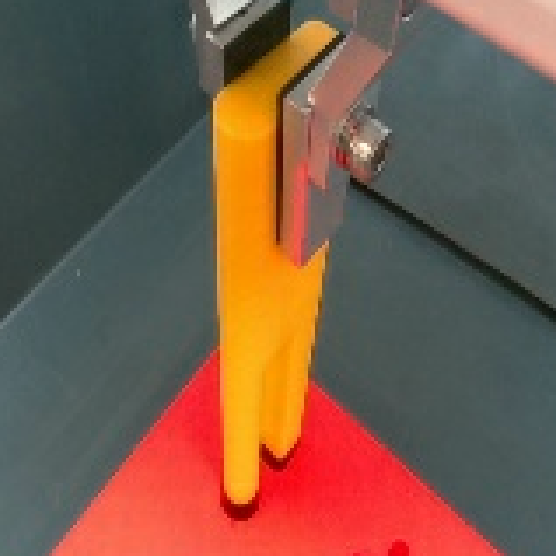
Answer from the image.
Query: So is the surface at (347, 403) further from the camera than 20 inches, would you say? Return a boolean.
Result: False
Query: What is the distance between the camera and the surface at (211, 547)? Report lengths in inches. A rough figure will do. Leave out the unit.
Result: 9
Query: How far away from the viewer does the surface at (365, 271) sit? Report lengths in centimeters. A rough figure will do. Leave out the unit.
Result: 36
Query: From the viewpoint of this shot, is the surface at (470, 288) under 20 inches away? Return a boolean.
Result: True
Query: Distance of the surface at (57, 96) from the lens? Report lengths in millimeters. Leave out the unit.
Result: 329
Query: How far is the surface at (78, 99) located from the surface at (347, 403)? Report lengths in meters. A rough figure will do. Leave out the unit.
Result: 0.22
